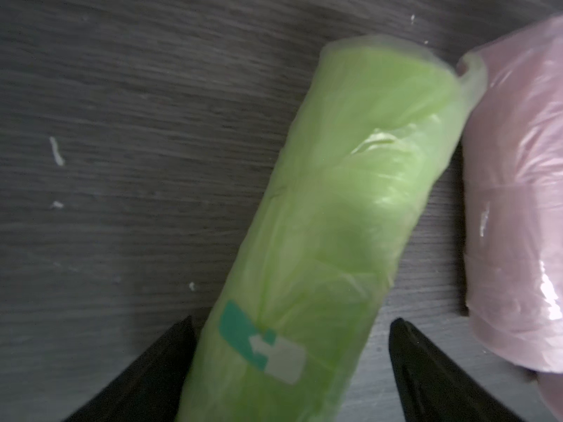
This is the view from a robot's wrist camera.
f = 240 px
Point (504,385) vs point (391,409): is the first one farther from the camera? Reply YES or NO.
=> YES.
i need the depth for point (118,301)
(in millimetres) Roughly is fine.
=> 94 mm.
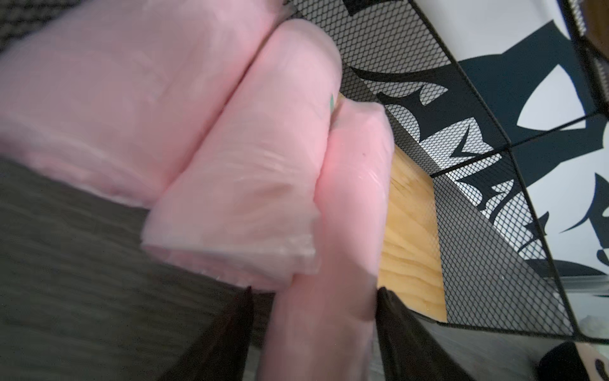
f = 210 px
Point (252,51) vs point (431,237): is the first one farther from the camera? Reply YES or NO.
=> NO.
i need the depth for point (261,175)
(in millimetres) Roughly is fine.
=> 68 mm.
